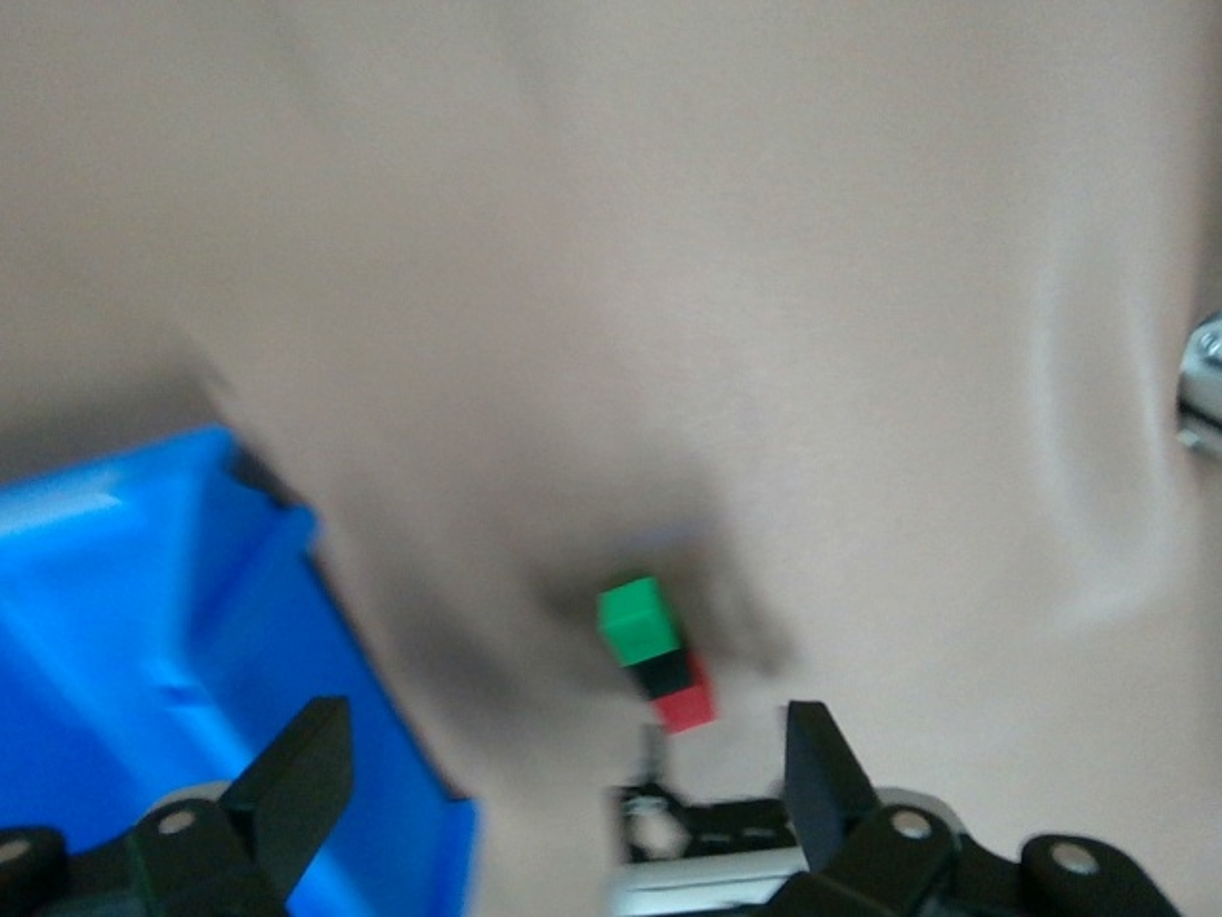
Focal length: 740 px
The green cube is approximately 3.4 cm in width.
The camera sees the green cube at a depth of 37.9 cm.
